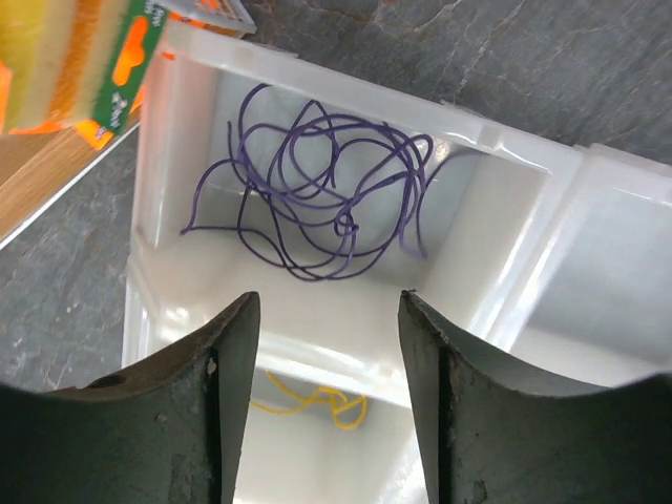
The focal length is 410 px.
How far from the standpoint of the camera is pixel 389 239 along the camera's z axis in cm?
24.4

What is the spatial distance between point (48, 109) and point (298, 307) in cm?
13.1

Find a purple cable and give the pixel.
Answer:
[316, 193]

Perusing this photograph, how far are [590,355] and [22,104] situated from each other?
315 millimetres

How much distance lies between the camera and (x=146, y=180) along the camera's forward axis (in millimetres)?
199

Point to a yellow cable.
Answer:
(316, 399)

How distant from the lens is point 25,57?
127 mm

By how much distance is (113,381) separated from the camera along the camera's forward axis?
2.99 inches

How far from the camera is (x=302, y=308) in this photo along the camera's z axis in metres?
0.207

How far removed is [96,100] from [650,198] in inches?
8.52

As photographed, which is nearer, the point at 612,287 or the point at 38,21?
the point at 38,21

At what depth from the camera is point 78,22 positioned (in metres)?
0.137

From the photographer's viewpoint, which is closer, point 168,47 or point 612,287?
point 168,47

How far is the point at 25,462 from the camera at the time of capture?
42mm

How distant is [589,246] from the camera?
23.5 centimetres

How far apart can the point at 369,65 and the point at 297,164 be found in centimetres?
6.3

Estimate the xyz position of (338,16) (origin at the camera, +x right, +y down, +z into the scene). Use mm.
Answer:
(2, -115, 199)

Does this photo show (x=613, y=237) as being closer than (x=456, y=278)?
No

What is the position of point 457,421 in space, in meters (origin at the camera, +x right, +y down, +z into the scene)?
(0.025, 0.035, 0.084)
